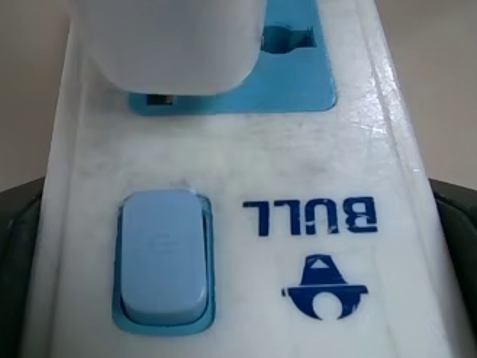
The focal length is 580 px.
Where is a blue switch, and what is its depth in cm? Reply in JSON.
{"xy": [166, 255], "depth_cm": 7.5}
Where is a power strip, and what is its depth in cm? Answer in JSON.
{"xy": [287, 225], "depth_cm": 7.9}
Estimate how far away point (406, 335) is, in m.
0.070
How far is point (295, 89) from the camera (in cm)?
9.2
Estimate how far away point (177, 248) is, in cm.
7.5
